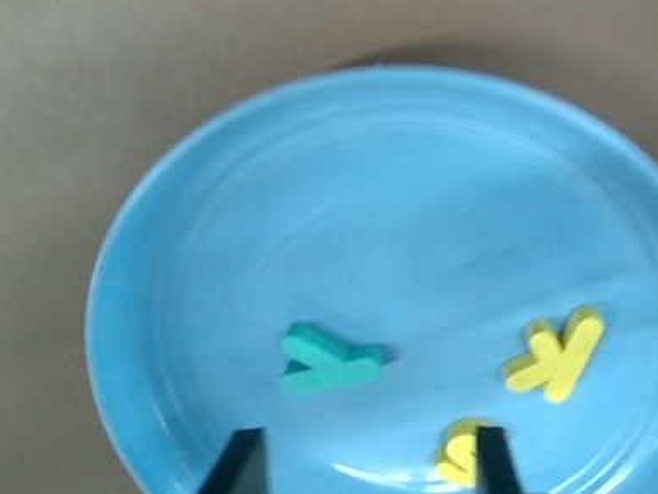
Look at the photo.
Looking through the camera, point (498, 151) is about 18.3 cm away.
The estimated distance from point (498, 151) to point (308, 125) is 5.4 cm.
Ranking point (144, 342) and point (308, 125) by depth, the farther comes out as point (144, 342).
Point (178, 428) appears at a camera distance of 23.8 cm.
